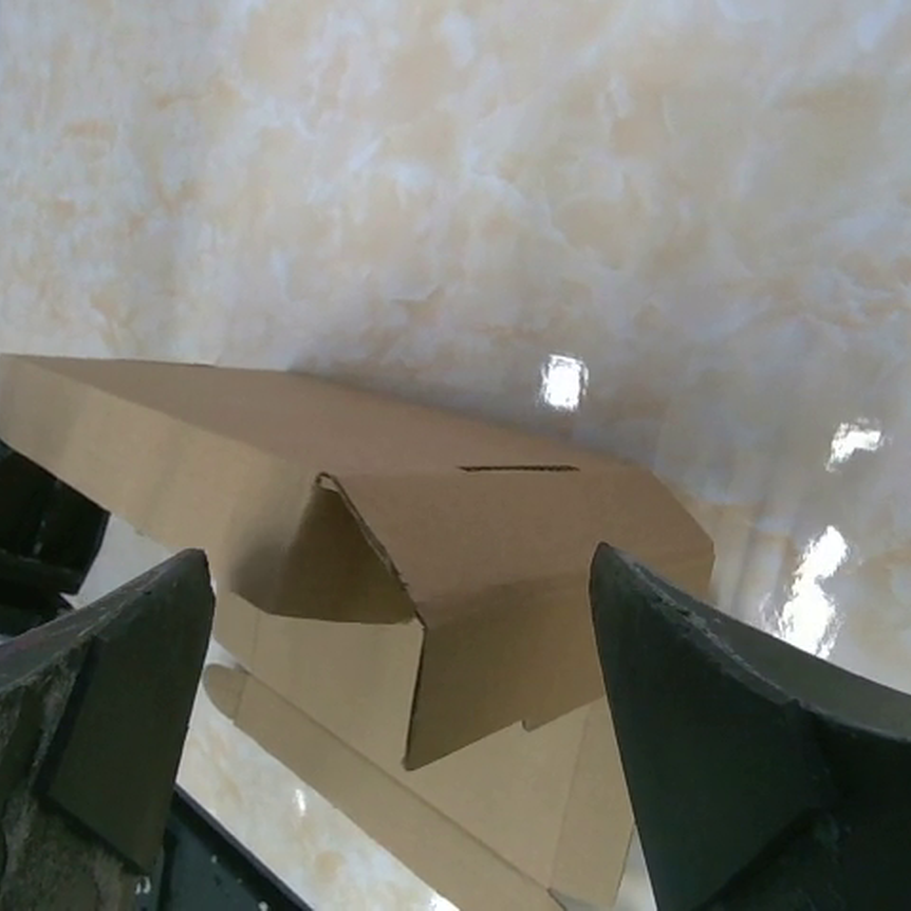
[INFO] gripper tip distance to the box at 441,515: 0.019 m
